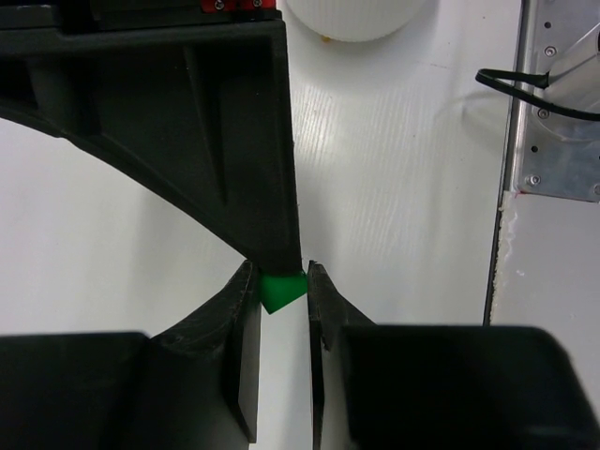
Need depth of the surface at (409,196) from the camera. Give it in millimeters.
Estimated at 345 millimeters.
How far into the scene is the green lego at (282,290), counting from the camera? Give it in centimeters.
Depth: 13.1 centimeters.
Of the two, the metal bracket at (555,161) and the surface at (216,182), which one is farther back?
The metal bracket at (555,161), by depth.
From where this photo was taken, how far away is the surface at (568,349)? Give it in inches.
Roughly 12.6 inches.
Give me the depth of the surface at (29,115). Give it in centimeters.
It's 9.6 centimeters away.
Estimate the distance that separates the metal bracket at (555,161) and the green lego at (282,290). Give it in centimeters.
Roughly 32.0 centimeters.
